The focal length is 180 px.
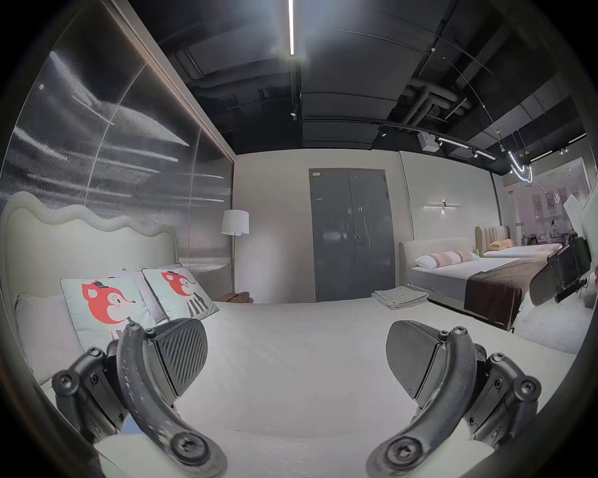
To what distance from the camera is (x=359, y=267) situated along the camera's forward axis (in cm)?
282.7

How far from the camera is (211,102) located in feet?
7.887

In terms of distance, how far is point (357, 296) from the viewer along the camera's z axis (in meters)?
2.790

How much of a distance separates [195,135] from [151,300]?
6.403 ft

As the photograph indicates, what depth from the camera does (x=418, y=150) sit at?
300.1 centimetres

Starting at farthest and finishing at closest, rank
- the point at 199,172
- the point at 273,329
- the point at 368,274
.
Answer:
the point at 368,274 → the point at 199,172 → the point at 273,329

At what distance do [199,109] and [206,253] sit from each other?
1859mm

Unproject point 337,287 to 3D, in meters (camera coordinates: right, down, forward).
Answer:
(0.630, 0.815, 2.806)

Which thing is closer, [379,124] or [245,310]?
[245,310]

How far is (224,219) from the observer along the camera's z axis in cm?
211.6

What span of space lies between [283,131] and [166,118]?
7.671ft

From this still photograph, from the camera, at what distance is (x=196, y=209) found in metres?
1.841

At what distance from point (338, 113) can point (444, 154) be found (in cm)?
306.9

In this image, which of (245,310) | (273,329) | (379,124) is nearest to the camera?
(273,329)

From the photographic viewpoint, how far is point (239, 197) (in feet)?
9.706

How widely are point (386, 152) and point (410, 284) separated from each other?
2539 millimetres

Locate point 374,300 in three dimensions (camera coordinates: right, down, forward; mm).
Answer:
(545, 452, 1172)

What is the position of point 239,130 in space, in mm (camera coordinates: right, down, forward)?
(-1231, -2238, 3081)

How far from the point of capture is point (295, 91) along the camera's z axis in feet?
5.418

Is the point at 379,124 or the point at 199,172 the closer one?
the point at 199,172

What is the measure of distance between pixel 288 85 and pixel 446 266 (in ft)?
12.920

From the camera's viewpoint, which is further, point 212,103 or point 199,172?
point 212,103

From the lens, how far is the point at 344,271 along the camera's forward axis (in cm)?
282.7
